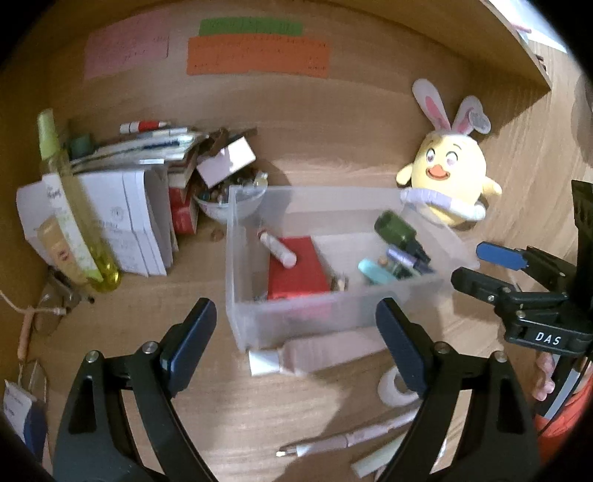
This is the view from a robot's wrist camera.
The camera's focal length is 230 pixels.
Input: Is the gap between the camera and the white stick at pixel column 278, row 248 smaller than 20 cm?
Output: No.
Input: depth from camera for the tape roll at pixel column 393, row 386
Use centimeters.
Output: 14.7 cm.
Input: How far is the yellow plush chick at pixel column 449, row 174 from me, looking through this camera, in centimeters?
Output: 31.1 cm.
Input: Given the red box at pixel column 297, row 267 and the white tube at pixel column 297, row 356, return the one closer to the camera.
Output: The white tube.
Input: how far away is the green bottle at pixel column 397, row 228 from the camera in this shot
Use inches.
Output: 11.5 in.
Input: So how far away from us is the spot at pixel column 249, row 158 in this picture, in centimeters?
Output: 27.6 cm.
